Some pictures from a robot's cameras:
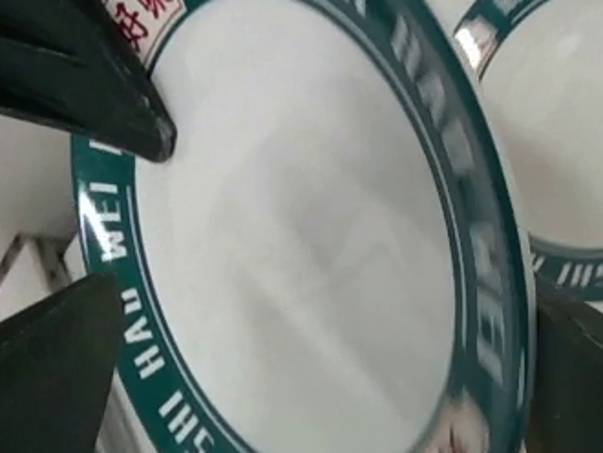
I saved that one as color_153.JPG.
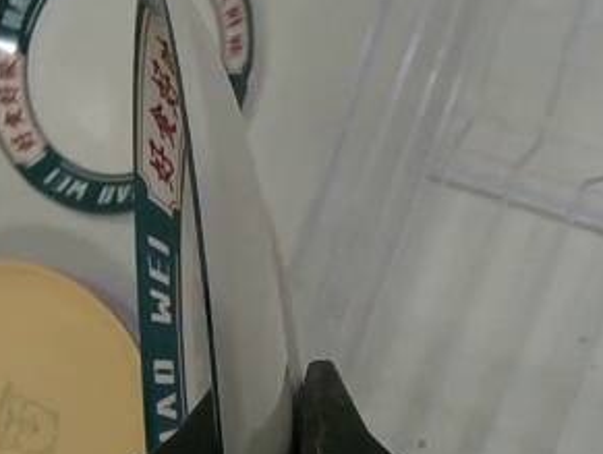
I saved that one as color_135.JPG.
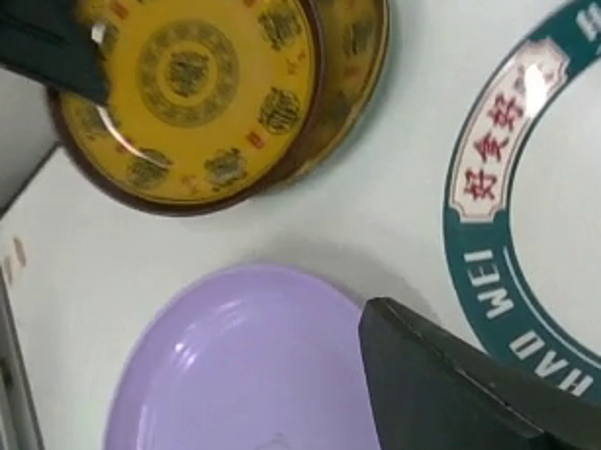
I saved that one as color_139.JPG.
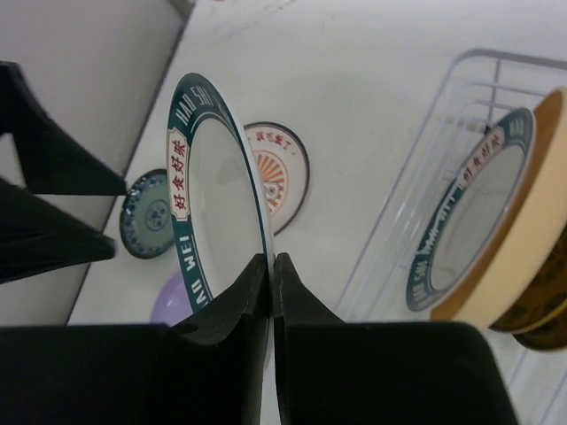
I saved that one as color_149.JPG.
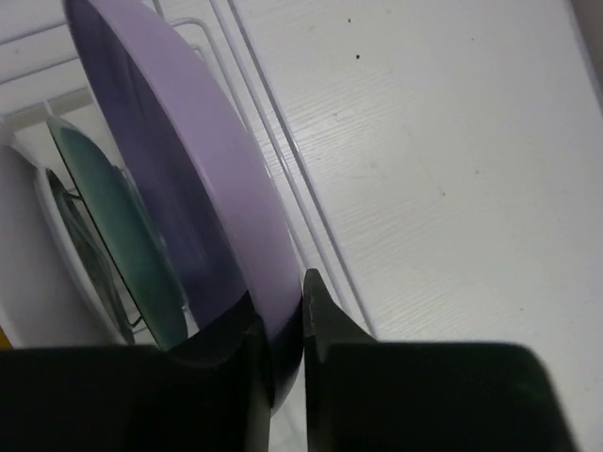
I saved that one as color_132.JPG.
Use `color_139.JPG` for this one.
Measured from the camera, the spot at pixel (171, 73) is 39.7 centimeters away.
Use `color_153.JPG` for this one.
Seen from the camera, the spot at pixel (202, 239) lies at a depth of 22.0 centimeters.
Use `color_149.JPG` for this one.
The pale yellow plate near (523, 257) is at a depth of 17.2 centimeters.
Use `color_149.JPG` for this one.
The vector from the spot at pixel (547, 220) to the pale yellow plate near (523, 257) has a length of 2.1 centimeters.
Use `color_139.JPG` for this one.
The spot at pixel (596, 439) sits 8.4 centimeters from the camera.
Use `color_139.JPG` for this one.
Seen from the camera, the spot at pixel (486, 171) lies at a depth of 33.0 centimeters.
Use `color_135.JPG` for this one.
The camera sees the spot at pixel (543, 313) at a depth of 39.5 centimeters.
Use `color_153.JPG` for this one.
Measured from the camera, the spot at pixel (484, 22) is 36.8 centimeters away.
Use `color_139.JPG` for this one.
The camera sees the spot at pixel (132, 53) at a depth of 39.2 centimeters.
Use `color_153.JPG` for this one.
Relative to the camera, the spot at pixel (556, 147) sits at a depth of 33.9 centimeters.
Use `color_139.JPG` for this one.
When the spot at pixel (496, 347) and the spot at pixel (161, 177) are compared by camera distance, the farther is the spot at pixel (161, 177).
